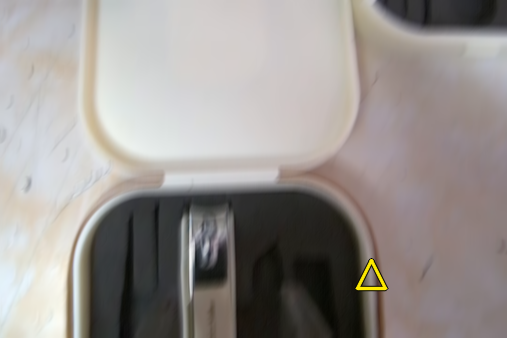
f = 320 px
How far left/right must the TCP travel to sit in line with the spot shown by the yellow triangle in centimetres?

5.4 to the right

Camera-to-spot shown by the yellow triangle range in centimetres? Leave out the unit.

11.8

